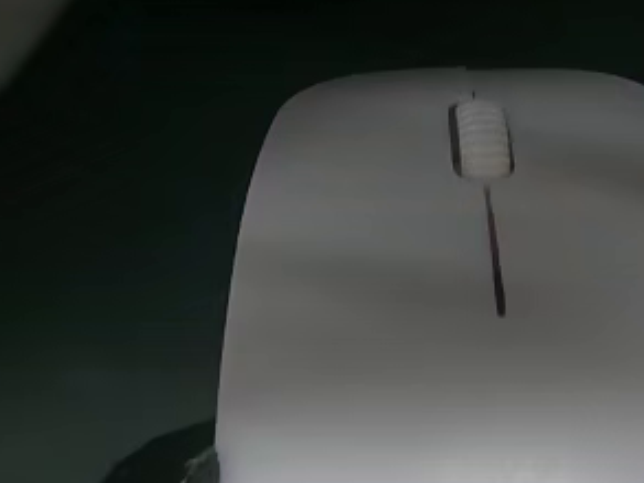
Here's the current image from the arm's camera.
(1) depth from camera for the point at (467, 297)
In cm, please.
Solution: 8.5 centimetres.
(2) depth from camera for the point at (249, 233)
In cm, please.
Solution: 9.5 centimetres.
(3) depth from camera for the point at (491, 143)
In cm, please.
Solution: 9.8 centimetres.
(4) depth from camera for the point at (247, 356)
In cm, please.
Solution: 8.3 centimetres.
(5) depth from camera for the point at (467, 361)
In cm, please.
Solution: 7.9 centimetres.
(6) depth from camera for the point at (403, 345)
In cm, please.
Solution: 8.1 centimetres.
